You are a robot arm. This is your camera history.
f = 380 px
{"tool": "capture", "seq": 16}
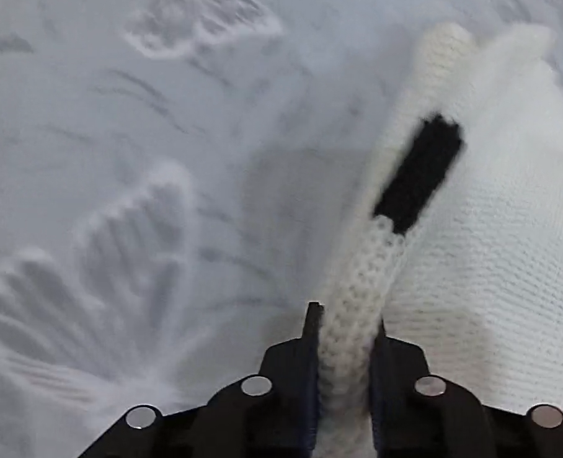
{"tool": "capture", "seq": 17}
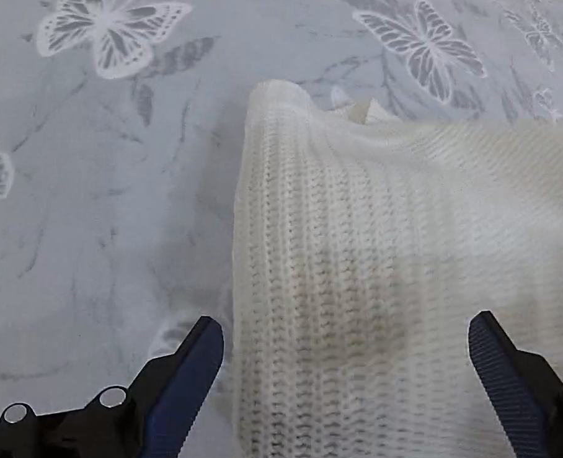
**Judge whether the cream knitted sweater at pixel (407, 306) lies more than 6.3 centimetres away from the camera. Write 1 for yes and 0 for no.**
1

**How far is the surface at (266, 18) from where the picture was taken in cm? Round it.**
Approximately 25 centimetres.

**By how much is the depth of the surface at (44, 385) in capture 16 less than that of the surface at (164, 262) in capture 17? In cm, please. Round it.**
7 centimetres.

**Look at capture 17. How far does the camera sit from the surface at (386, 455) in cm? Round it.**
Approximately 13 centimetres.

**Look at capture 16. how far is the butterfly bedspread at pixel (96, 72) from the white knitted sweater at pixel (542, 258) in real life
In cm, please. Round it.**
Approximately 23 centimetres.

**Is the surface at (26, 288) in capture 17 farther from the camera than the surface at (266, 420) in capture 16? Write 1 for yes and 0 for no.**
1

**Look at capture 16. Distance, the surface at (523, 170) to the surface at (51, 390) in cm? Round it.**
Approximately 24 centimetres.

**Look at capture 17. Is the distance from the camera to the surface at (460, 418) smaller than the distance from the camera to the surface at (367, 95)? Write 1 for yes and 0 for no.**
1

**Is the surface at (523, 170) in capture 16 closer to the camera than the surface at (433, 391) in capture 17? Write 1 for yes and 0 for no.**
0

